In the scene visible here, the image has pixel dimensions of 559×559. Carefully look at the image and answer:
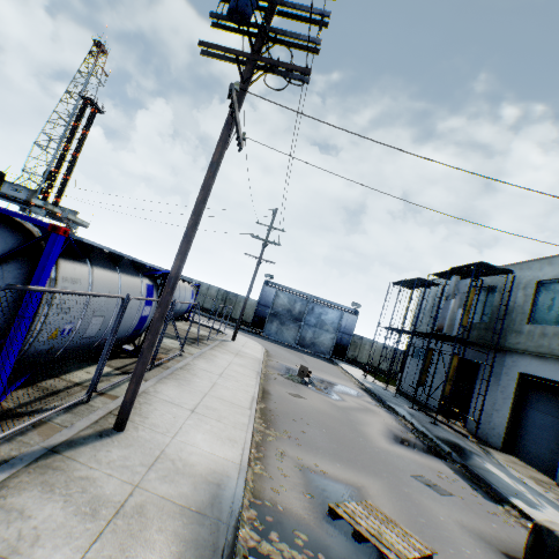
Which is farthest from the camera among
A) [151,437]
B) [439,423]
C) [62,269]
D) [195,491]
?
[439,423]

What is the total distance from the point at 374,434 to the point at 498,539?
565 cm

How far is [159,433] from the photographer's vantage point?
6.98 m

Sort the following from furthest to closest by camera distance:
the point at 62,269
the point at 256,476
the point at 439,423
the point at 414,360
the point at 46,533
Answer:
1. the point at 414,360
2. the point at 439,423
3. the point at 256,476
4. the point at 62,269
5. the point at 46,533

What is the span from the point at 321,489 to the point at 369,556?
1.82 meters

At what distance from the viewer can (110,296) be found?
6.39 metres

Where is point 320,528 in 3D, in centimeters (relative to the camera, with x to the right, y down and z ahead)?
(61, 398, 637)

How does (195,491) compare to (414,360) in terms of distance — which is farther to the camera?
(414,360)

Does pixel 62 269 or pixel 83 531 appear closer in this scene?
pixel 83 531

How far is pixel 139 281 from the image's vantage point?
10.2 metres

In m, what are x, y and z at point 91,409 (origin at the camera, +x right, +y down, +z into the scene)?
(-3.57, 2.44, 6.86)

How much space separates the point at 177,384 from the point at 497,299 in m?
20.6

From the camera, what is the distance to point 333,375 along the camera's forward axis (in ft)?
92.7

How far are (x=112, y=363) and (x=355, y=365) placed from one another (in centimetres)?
3716

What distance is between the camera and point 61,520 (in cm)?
397

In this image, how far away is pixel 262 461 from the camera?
810 cm

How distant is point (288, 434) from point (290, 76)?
8940mm

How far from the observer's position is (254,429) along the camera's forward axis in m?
9.78

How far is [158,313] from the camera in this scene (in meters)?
6.57

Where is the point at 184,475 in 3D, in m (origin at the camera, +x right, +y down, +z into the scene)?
(-1.51, 3.03, 5.87)

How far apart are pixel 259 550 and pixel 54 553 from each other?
2636 mm

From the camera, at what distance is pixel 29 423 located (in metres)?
5.20

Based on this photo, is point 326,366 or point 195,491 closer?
point 195,491
